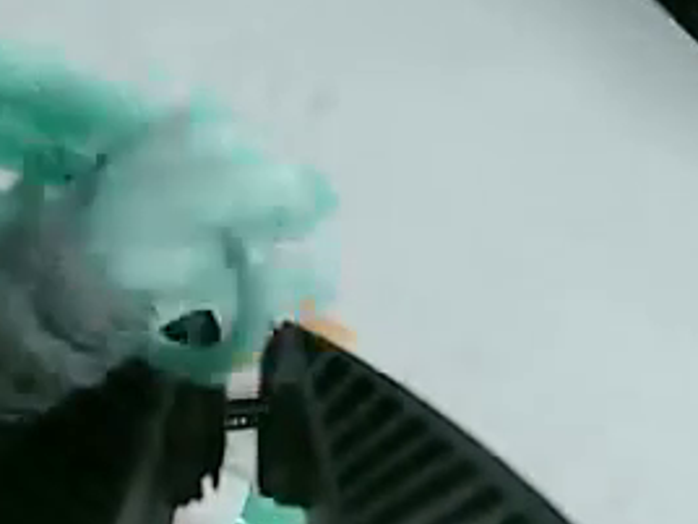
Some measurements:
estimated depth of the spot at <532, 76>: 45.3 cm.
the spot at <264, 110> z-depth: 39.2 cm.
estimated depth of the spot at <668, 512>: 40.0 cm.
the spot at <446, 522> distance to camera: 10.4 cm.
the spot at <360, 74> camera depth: 41.7 cm.
